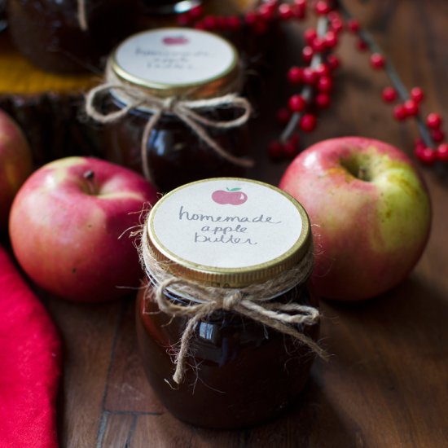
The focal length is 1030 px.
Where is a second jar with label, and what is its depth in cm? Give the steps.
Location: (178, 107)
Opposite edges: (151, 31), (199, 177)
Size in pixels = √((199 - 151)² + (177 - 31)²) = 154 px
True size ≈ 8.2 cm
Depth = focal length × true size / size in pixels = 1030 × 8.2 / 154 = 54.8 cm
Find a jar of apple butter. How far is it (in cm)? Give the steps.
Location: (227, 302)
Opposite edges: (227, 177), (227, 427)
Size in pixels = 427 - 177 = 250 px
True size ≈ 10.5 cm
Depth = focal length × true size / size in pixels = 1030 × 10.5 / 250 = 43.3 cm
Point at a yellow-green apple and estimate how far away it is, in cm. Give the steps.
Location: (361, 213)
Opposite edges: (341, 137), (379, 293)
Size in pixels = √((379 - 341)² + (293 - 137)²) = 161 px
True size ≈ 7.9 cm
Depth = focal length × true size / size in pixels = 1030 × 7.9 / 161 = 50.5 cm
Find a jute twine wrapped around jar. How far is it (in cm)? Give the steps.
Location: (232, 302)
Opposite edges: (146, 292), (318, 312)
Size in pixels = √((318 - 146)² + (312 - 292)²) = 173 px
True size ≈ 7.1 cm
Depth = focal length × true size / size in pixels = 1030 × 7.1 / 173 = 42.3 cm
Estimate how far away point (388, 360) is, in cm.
50.1
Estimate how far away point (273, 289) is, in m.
0.422
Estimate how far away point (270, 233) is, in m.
0.436
